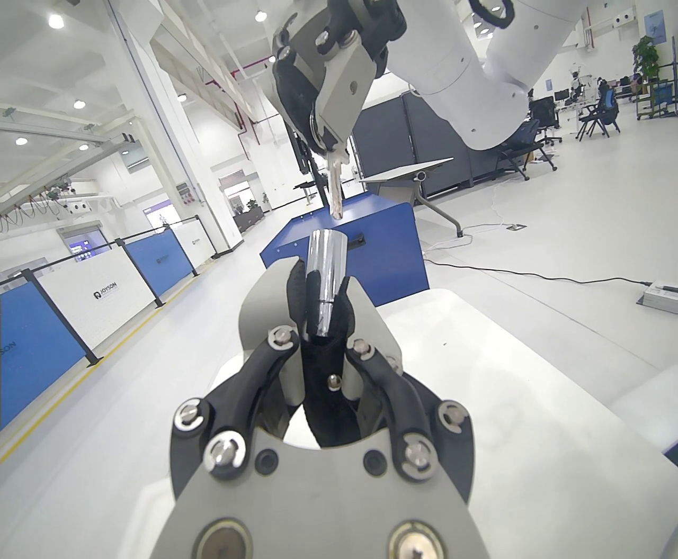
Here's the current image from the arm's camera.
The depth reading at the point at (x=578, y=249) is 1.6 meters.
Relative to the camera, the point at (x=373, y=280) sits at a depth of 0.7 meters.
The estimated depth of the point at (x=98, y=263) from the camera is 3.2 meters.
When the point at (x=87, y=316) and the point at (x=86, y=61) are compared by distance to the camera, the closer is the point at (x=87, y=316).
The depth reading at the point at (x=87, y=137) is 4.5 meters.
